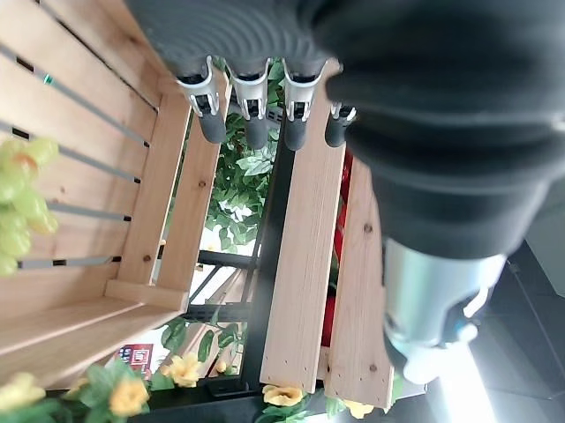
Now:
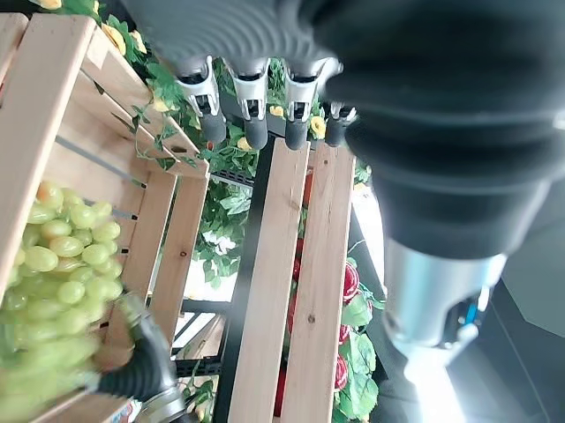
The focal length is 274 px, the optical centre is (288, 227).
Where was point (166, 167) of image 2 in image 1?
hidden
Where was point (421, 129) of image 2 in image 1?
on the gripper
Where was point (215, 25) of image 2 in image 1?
on the gripper
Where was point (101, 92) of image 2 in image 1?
out of view
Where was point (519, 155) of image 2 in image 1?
on the gripper
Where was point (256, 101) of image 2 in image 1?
on the gripper
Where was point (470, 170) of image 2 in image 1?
on the gripper
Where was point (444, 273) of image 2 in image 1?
on the gripper
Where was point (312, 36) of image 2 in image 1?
on the gripper
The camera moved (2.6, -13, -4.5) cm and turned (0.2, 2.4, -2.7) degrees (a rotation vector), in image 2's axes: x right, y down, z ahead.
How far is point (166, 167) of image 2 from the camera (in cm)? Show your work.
Same point in image 1: hidden, so can't triangulate
Depth ~ 36.9 cm
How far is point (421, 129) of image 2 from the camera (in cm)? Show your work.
Same point in image 1: it moves with the camera, so can't triangulate
Depth ~ 6.2 cm
